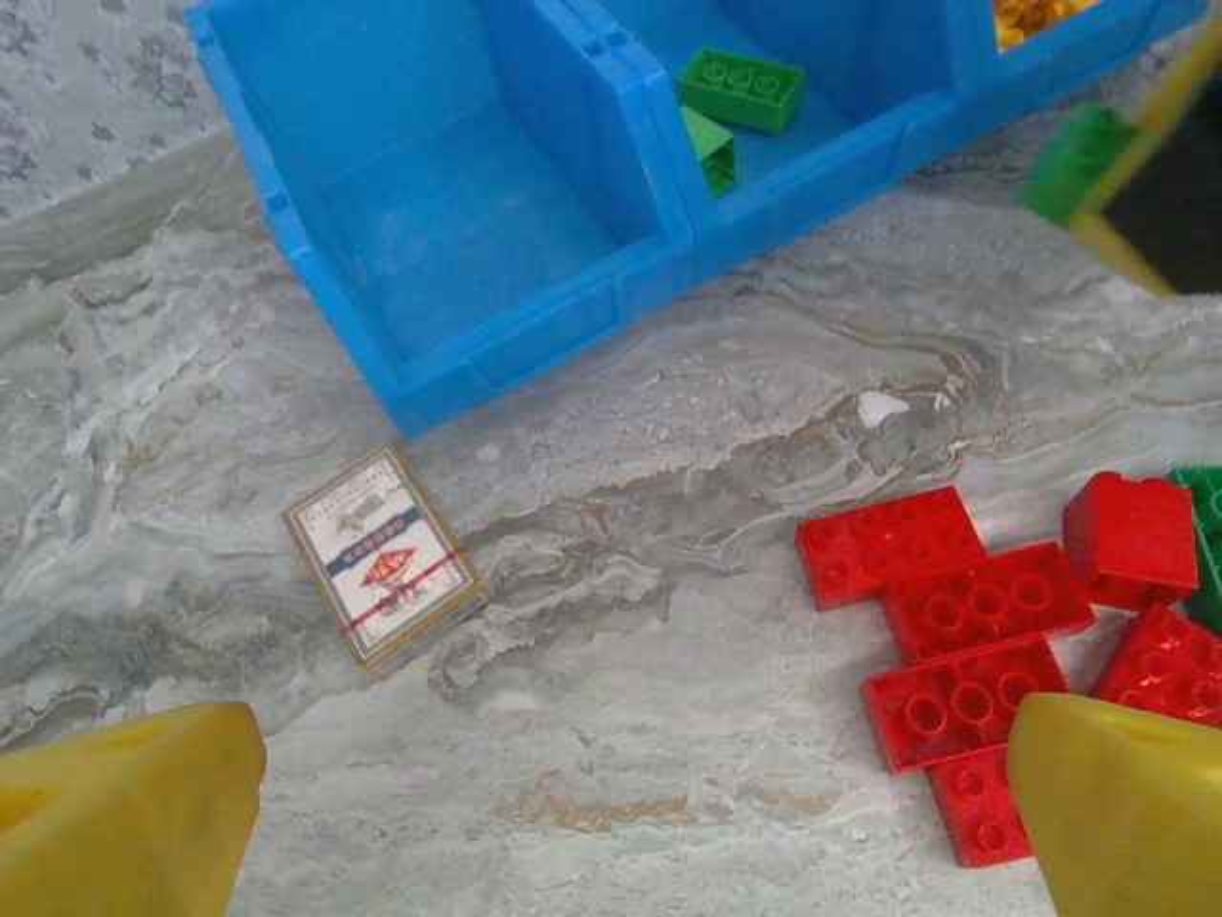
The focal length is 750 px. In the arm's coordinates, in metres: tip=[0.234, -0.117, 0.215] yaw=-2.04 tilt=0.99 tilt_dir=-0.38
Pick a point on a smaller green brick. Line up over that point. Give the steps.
Smaller green brick: at (739, 90)
Spot straight below the gripper: (712, 847)
Gap right in the image ≈ 0.039 m
Gap up in the image ≈ 0.372 m
Image right, in the arm's axes = (cos(yaw), sin(yaw)) = (cos(-2.04), sin(-2.04)) = (-0.452, -0.892)
Image up, in the arm's axes = (-sin(yaw), cos(yaw)) = (0.892, -0.452)
Move = gap right * image right + gap up * image up = 0.039 * (-0.452, -0.892) + 0.372 * (0.892, -0.452) = (0.314, -0.203) m
New position = tip + move = (0.234, -0.117) + (0.314, -0.203) = (0.548, -0.320) m
Distance to move = sqrt(0.314^2 + (-0.203)^2) = 0.374 m
Already lined up (within 0.02 m)? 0.374 >= 0.02, so no
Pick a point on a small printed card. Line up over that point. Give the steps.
Small printed card: at (388, 562)
Spot straight below the gripper: (712, 847)
Gap right in the image ≈ -0.128 m
Gap up in the image ≈ 0.105 m
Image right, in the arm's axes = (cos(yaw), sin(yaw)) = (cos(-2.04), sin(-2.04)) = (-0.452, -0.892)
Image up, in the arm's axes = (-sin(yaw), cos(yaw)) = (0.892, -0.452)
Move = gap right * image right + gap up * image up = -0.128 * (-0.452, -0.892) + 0.105 * (0.892, -0.452) = (0.152, 0.067) m
New position = tip + move = (0.234, -0.117) + (0.152, 0.067) = (0.386, -0.050) m
Distance to move = sqrt(0.152^2 + 0.067^2) = 0.166 m
Already lined up (within 0.02 m)? 0.166 >= 0.02, so no
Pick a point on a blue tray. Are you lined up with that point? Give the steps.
Blue tray: at (478, 172)
Spot straight below the gripper: (712, 847)
Gap right in the image ≈ -0.116 m
Gap up in the image ≈ 0.356 m
Image right, in the arm's axes = (cos(yaw), sin(yaw)) = (cos(-2.04), sin(-2.04)) = (-0.452, -0.892)
Image up, in the arm's axes = (-sin(yaw), cos(yaw)) = (0.892, -0.452)
Move = gap right * image right + gap up * image up = -0.116 * (-0.452, -0.892) + 0.356 * (0.892, -0.452) = (0.370, -0.057) m
New position = tip + move = (0.234, -0.117) + (0.370, -0.057) = (0.604, -0.174) m
Distance to move = sqrt(0.370^2 + (-0.057)^2) = 0.374 m
Lined up (within 0.02 m)? 0.374 >= 0.02, so no
